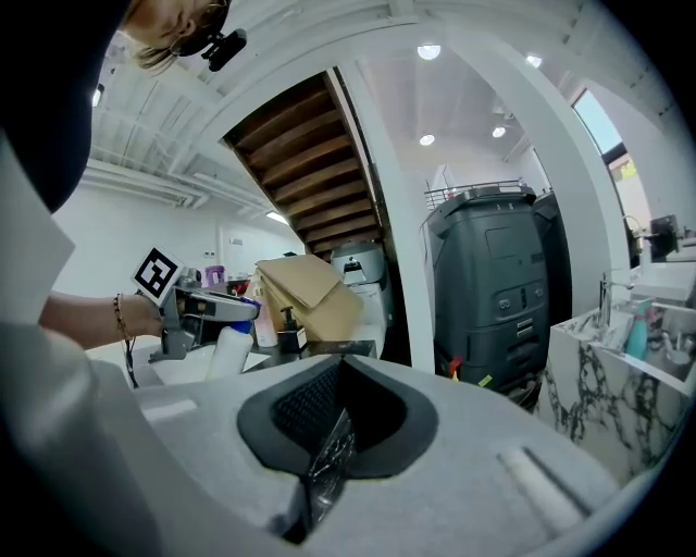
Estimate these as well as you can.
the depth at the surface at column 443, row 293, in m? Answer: 0.761 metres
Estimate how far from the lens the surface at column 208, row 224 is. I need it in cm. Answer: 219.6 centimetres
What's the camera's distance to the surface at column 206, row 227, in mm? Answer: 2167 millimetres
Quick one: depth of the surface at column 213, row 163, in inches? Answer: 61.7 inches
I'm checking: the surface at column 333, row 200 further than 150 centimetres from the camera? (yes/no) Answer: yes
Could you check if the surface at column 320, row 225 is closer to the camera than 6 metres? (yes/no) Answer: yes
